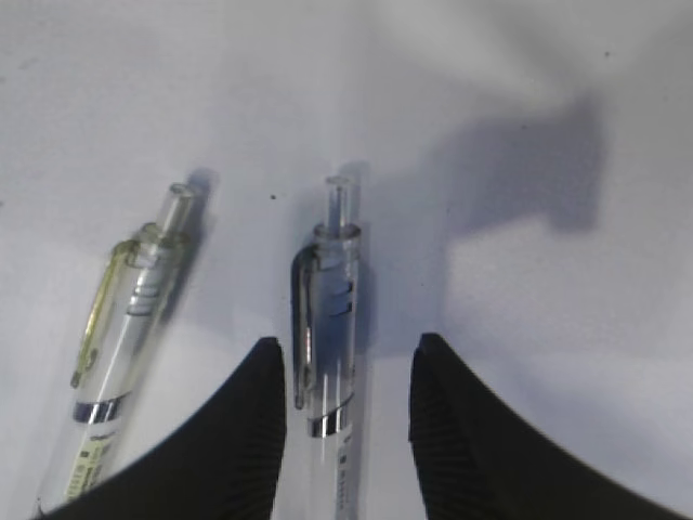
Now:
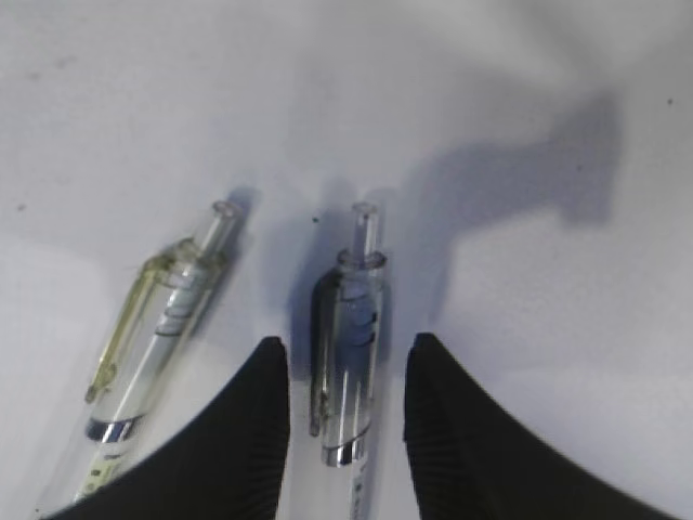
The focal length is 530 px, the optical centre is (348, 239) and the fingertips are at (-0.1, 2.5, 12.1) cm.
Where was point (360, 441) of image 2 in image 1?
[343, 411]
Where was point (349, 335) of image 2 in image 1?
[326, 305]
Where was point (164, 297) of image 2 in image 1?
[132, 278]
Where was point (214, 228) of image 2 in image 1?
[174, 208]
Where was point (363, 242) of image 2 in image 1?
[338, 214]
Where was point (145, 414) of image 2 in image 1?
[128, 393]
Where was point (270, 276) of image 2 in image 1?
[238, 254]
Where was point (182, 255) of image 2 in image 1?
[146, 237]
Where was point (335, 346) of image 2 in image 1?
[314, 317]
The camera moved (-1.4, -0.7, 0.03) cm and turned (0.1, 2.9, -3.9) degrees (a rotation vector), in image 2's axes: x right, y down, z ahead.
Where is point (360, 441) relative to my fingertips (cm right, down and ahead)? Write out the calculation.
In image 1: (343, 411)
Lens distortion: small
Corrected for the turn = (343, 411) rotated by (-0.1, -2.9, 3.9) degrees = (304, 411)
Shift in x = 304 − 360 = -56 px
Pixels from centre = 304 − 348 = -44 px
Depth = (focal length × move right − pixels from centre × move ahead) / shift = (530 × (-1.4) − (-44) × 0.03) / (-56) = (-742 − (-1.32)) / (-56) = -740.68 / (-56) = 13.2 cm
Right of the camera = (x − centre x) × depth / focal length = (360 − 348) × 13.2 / 530 = 0.3 cm
Down from the camera = (y − centre y) × depth / focal length = (441 − 239) × 13.2 / 530 = 5.0 cm
Offset = (right, down, depth) − fingertips = (0.3, 5.0, 13.2) − (-0.1, 2.5, 12.1) = (0.4, 2.5, 1.1) cm
Between the fingers? no
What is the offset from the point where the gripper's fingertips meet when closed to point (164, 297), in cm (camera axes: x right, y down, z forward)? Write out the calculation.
In image 1: (132, 278)
Lens distortion: small
Corrected for the turn = (132, 278) rotated by (-0.1, -2.9, 3.9) degrees = (98, 264)
Shift in x = 98 − 164 = -66 px
Pixels from centre = 98 − 348 = -250 px
Depth = (focal length × move right − pixels from centre × move ahead) / shift = (530 × (-1.4) − (-250) × 0.03) / (-66) = (-742 − (-7.5)) / (-66) = -734.5 / (-66) = 11.1 cm
Right of the camera = (x − centre x) × depth / focal length = (164 − 348) × 11.1 / 530 = -3.9 cm
Down from the camera = (y − centre y) × depth / focal length = (297 − 239) × 11.1 / 530 = 1.2 cm
Offset = (right, down, depth) − fingertips = (-3.9, 1.2, 11.1) − (-0.1, 2.5, 12.1) = (-3.8, -1.3, -1.0) cm
Between the fingers? maybe
